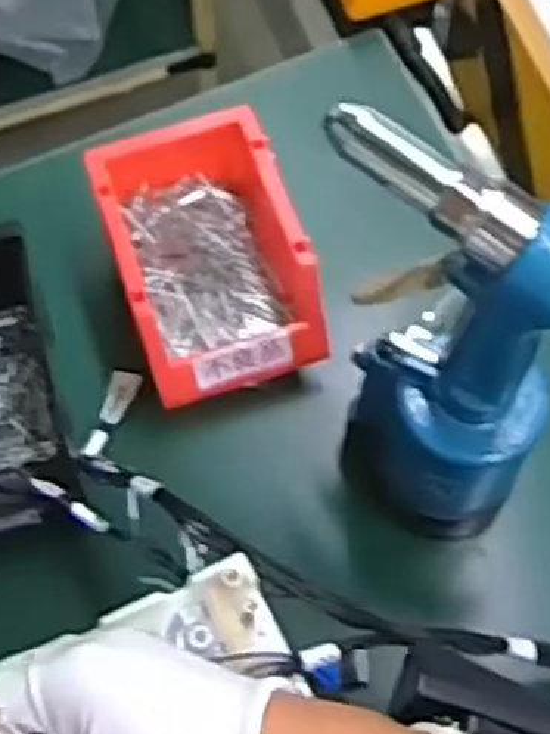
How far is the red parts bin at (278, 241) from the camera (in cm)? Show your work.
Opposite edges: (171, 124), (254, 385)
True span ≈ 17.1 cm
Span in pixels = √((254 - 171)² + (385 - 124)²) = 274 px
Focal length ≈ 1090 px
Depth = focal length × true span / span in pixels = 1090 × 17.1 / 274 = 68.0 cm
